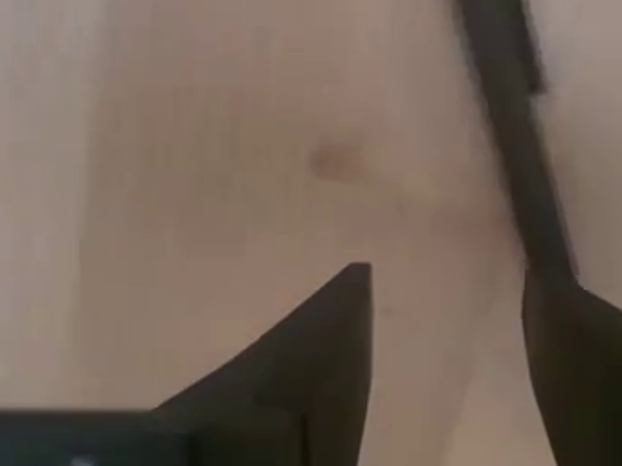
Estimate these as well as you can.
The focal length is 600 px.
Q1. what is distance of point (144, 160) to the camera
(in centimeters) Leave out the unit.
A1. 13.3

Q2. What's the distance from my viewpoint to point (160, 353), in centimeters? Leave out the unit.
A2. 14.7

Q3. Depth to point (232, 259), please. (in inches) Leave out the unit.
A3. 5.4

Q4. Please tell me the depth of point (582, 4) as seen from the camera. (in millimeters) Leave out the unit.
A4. 115

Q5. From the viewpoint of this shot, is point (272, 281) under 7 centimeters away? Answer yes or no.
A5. no

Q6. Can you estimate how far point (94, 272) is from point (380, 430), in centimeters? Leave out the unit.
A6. 7.7

